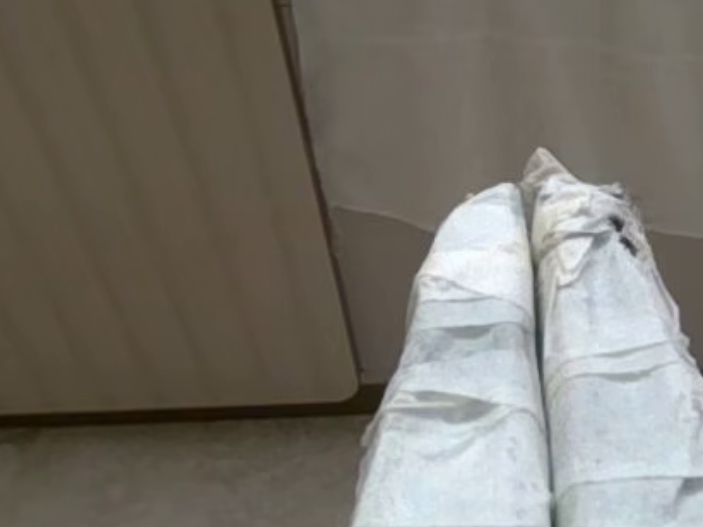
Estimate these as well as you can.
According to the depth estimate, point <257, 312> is 80.8 cm from the camera.
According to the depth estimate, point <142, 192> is 73.4 cm from the camera.
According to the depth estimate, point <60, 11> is 64.1 cm from the camera.
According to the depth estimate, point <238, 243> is 76.2 cm from the camera.
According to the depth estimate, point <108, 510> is 88.9 cm from the camera.
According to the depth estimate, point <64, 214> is 75.6 cm from the camera.
